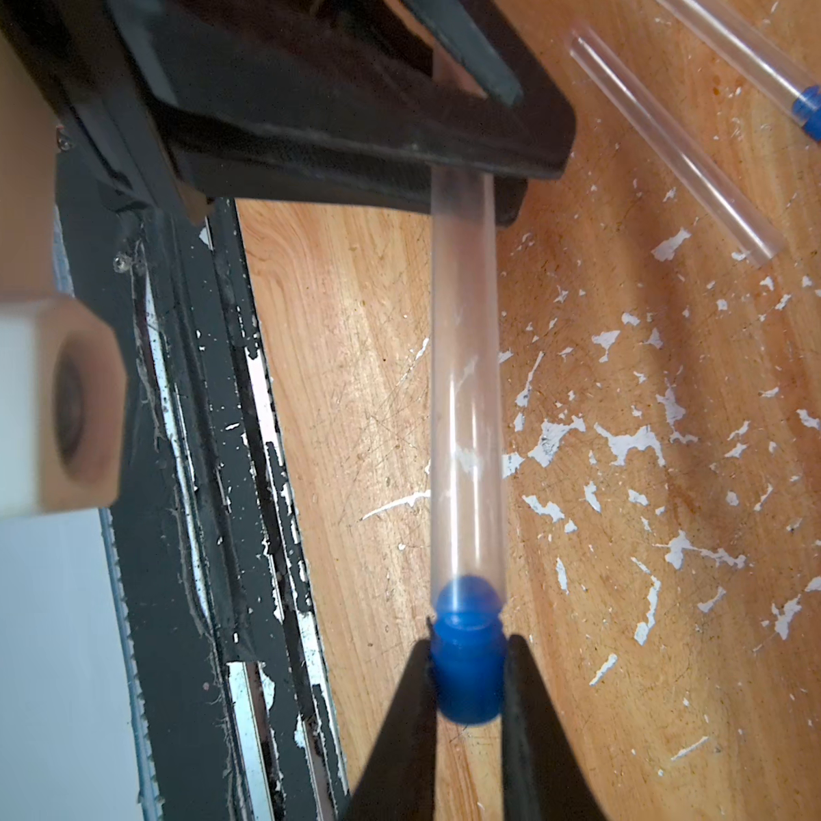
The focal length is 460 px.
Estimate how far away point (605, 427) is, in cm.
23.5
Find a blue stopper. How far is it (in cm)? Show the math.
Location: (468, 673)
Opposite edges: (430, 650), (506, 650)
Size in pixels = 506 - 430 = 76 px
Real size ≈ 1.4 cm
Depth = focal length * real size / size in pixels = 460 * 1.4 / 76 = 8.5 cm
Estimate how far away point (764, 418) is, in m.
0.223
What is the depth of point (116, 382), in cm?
7.5
